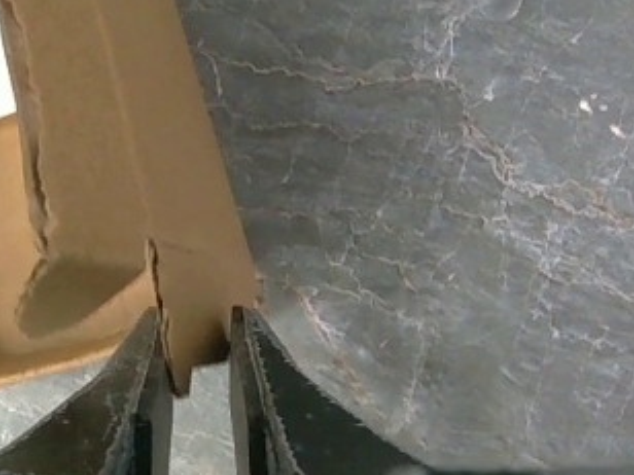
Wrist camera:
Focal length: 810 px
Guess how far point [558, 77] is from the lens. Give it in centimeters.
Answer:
23 centimeters
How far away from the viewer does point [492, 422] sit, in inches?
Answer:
9 inches
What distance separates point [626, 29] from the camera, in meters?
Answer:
0.23 meters
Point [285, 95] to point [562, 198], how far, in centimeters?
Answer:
8 centimeters
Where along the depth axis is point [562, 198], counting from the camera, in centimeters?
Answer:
23 centimeters
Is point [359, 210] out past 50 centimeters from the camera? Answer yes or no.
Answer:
no
